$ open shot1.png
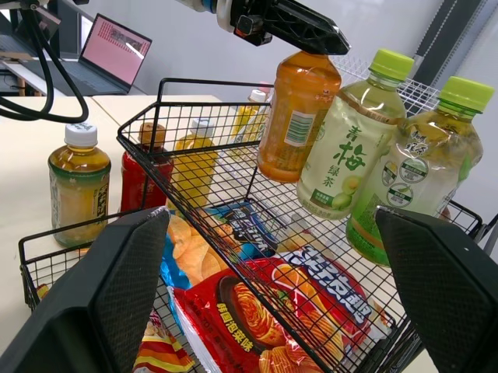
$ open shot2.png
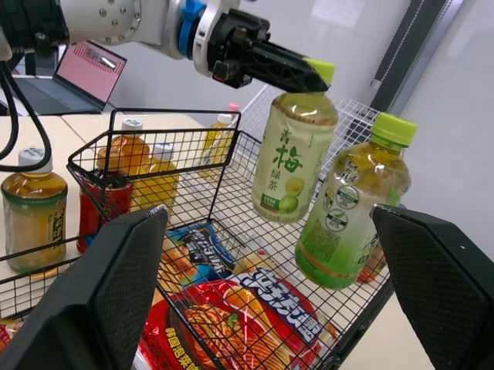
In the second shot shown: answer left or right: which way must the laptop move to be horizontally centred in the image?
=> right
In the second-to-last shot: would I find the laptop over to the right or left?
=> left
